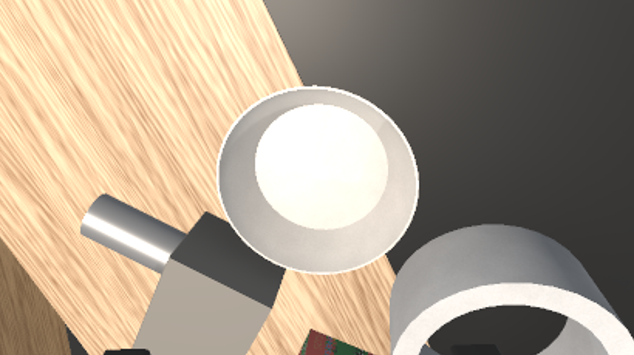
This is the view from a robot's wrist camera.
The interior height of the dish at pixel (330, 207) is 22 millimeters.
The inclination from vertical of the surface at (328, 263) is 25 deg.
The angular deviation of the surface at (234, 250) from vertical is 0 deg.
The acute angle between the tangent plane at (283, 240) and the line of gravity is 28 deg.
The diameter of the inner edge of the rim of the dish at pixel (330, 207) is 85 millimeters.
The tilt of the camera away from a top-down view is 23 deg.
